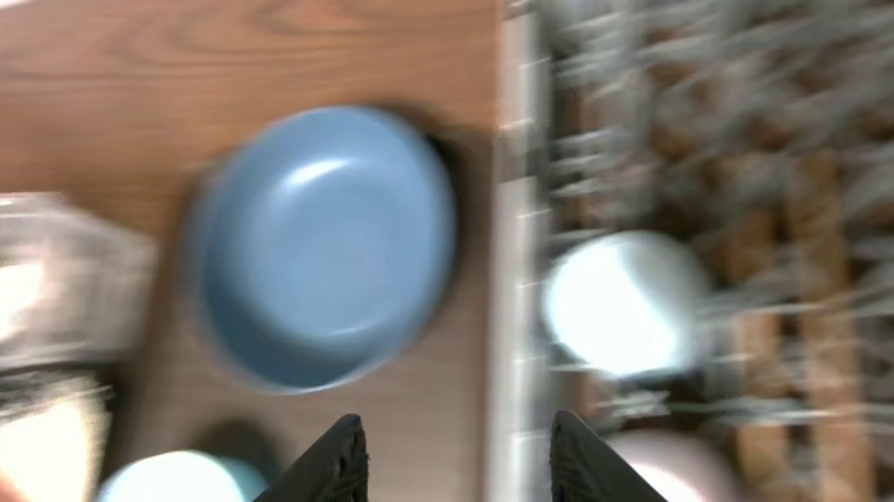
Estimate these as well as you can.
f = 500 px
<question>What 3D move, in the hand's own frame, puts the fingertips on the dishwasher rack at (720, 124)? A rough figure will do.</question>
<answer>17 centimetres to the right, 3 centimetres up, 24 centimetres forward</answer>
